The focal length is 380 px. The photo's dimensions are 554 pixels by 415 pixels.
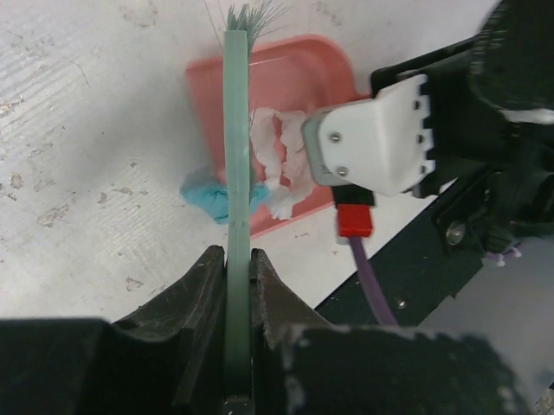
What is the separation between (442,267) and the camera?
18.48 inches

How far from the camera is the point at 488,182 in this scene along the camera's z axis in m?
0.462

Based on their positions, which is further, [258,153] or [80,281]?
[258,153]

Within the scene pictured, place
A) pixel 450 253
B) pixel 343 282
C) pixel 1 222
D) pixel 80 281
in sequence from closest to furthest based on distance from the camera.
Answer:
pixel 1 222 < pixel 80 281 < pixel 343 282 < pixel 450 253

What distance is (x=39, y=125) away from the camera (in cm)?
23.5

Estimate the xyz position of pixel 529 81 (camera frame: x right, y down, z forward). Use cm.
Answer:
(8.1, -4.1, 12.6)

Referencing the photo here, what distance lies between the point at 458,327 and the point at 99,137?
0.496m

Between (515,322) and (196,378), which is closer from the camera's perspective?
(196,378)

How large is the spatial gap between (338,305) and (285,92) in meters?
0.227

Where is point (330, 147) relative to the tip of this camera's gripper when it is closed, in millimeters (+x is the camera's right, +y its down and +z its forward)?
(44, -51, 55)

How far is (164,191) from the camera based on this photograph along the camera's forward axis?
28.5 cm

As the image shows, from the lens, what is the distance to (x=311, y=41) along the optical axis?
30.4 cm

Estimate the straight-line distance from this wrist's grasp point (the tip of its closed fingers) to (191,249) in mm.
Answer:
169

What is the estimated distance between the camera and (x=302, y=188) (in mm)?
340

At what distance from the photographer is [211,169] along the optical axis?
300 mm

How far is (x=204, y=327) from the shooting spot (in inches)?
2.87

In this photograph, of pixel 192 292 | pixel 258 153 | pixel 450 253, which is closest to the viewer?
pixel 192 292

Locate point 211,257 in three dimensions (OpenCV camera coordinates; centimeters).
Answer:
(-2.2, 1.7, 12.5)

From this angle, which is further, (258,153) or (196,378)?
(258,153)

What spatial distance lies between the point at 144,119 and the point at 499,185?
395 millimetres

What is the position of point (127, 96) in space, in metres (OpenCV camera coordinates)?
(-0.105, -0.078, 0.257)

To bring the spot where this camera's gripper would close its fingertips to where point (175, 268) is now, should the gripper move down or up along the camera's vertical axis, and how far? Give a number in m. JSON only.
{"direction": "down", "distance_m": 0.032}

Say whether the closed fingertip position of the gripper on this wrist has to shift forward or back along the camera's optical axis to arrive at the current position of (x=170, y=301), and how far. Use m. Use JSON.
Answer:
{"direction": "back", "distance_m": 0.061}

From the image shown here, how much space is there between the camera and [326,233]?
14.66 inches

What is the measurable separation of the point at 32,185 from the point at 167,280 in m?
0.123

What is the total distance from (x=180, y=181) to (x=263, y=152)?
7.2 centimetres

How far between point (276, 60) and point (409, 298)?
12.35 inches
